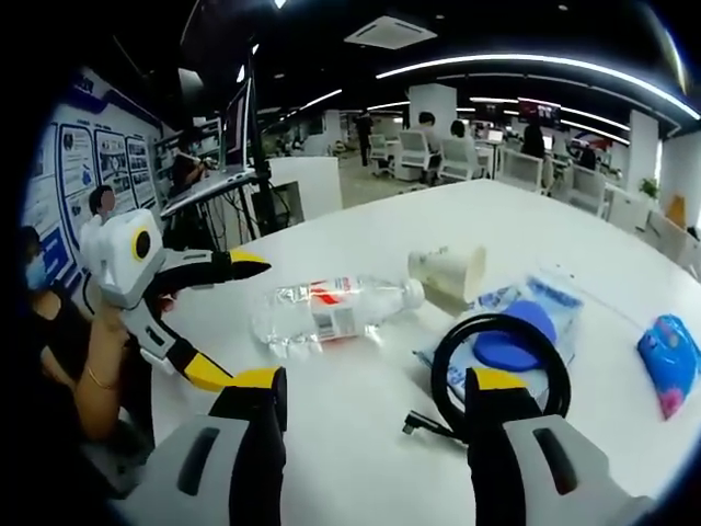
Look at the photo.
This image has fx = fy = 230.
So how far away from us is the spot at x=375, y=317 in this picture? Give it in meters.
0.228m
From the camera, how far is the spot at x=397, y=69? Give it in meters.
3.542m
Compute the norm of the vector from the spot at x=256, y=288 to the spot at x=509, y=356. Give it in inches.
13.3in
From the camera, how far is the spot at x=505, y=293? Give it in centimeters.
25.7cm
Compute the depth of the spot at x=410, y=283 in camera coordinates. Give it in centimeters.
24.2cm
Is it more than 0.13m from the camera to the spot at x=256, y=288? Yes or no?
Yes
